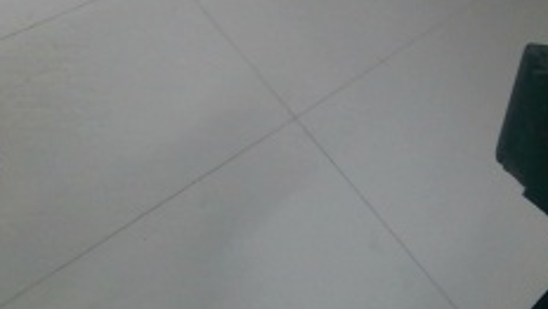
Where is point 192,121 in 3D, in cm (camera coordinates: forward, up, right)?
(20.2, 1.3, -3.3)

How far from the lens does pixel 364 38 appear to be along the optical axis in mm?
243

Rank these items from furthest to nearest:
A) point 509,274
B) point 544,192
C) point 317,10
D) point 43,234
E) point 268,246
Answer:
point 317,10
point 509,274
point 268,246
point 43,234
point 544,192

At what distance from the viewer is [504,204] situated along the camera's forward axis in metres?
0.225

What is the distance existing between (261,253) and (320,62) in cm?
9.1

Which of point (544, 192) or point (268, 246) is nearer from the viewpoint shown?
point (544, 192)

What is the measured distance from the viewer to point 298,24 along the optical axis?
236 millimetres

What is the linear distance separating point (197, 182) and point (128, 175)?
2.6cm

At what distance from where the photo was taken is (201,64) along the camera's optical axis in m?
0.214

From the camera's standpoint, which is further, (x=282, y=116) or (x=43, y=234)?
(x=282, y=116)

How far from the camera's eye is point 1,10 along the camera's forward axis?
0.654 feet

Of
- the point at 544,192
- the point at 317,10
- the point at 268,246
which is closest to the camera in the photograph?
the point at 544,192

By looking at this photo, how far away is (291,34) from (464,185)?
97 mm

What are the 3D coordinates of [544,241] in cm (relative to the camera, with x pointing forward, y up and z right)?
(22.2, -3.4, 10.7)

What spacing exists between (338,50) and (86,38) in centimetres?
11.2

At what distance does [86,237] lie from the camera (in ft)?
0.568

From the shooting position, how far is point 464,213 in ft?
0.714

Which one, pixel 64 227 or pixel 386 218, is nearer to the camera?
pixel 64 227

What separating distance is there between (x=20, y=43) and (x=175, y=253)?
106 millimetres

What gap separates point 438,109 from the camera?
0.236 meters

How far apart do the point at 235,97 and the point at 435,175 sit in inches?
3.49

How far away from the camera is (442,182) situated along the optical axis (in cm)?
22.1

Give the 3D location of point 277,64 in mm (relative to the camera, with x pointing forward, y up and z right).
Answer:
(224, 39, 1)
